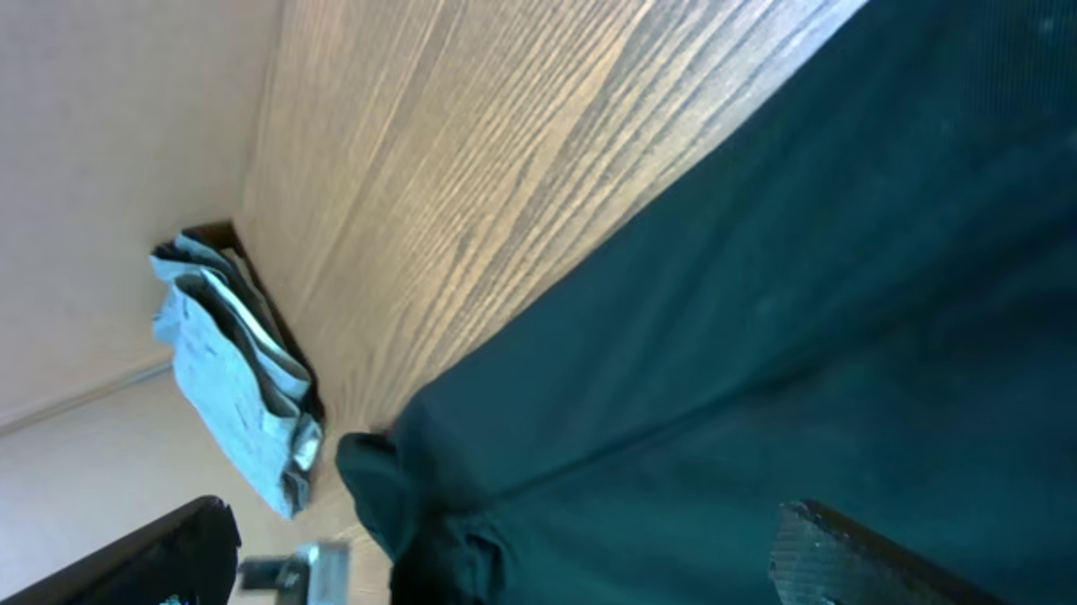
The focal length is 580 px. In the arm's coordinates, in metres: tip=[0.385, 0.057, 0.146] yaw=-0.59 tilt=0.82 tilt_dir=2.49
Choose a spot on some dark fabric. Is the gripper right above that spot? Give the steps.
Dark fabric: pixel (802, 345)
Going straight down, the gripper lands at: (838, 307)
Offset right in the picture ~ -0.008 m
Offset up in the picture ~ -0.016 m
Picture right, in the arm's axes = (cos(yaw), sin(yaw)) = (cos(-0.59), sin(-0.59)) = (0.831, -0.556)
Picture up, in the arm's axes = (-sin(yaw), cos(yaw)) = (0.556, 0.831)
Move = offset right * picture right + offset up * picture up = -0.008 * (0.831, -0.556) + (-0.016) * (0.556, 0.831) = (-0.016, -0.009) m
Target = tip + move = (0.385, 0.057) + (-0.016, -0.009) = (0.369, 0.048) m
Distance to move = sqrt((-0.016)**2 + (-0.009)**2) = 0.018 m
Lined up (within 0.02 m)? 0.018 < 0.02, so yes
